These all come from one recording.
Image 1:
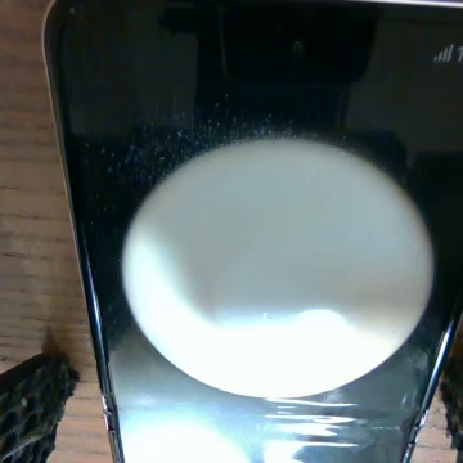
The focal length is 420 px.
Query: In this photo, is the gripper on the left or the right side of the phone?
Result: left
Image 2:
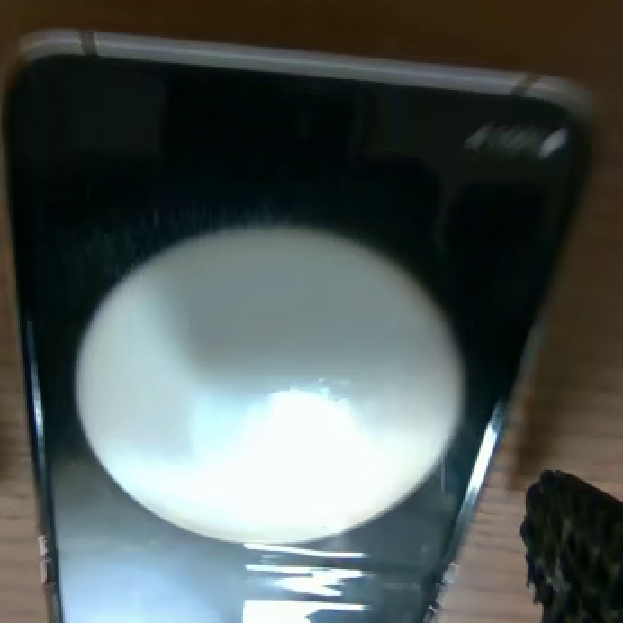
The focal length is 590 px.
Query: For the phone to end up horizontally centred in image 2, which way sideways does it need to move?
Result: right
